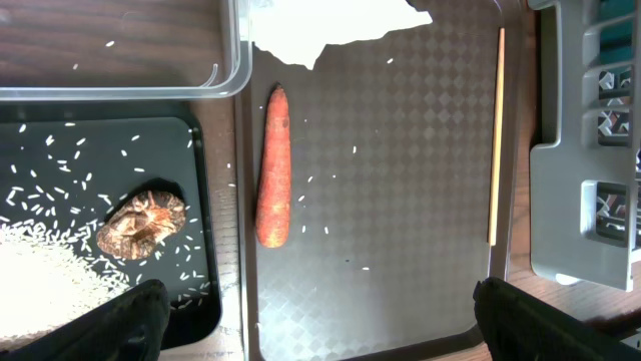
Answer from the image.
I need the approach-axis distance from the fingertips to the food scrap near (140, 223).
0.140m

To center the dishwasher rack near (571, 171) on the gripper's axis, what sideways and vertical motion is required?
right by 0.266m / down by 0.072m

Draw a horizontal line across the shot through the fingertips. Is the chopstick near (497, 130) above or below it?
above

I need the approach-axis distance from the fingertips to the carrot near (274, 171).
0.181m

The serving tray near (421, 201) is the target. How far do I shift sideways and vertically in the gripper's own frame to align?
right by 0.102m / down by 0.099m

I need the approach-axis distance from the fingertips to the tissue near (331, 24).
0.224m

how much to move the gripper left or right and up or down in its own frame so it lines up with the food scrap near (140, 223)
left by 0.142m / down by 0.067m

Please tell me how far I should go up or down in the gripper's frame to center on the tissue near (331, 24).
up by 0.070m

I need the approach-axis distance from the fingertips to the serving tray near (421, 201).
0.231m

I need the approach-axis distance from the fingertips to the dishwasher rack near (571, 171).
0.247m

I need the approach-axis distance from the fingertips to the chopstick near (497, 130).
0.283m

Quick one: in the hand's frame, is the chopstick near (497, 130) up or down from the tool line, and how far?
down by 0.038m

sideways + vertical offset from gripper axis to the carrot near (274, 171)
left by 0.042m / down by 0.042m

